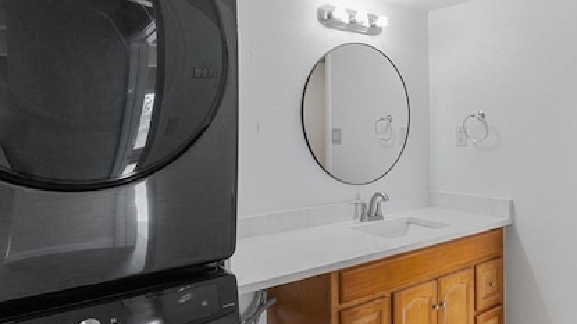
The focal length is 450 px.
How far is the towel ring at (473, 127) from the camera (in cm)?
267.2
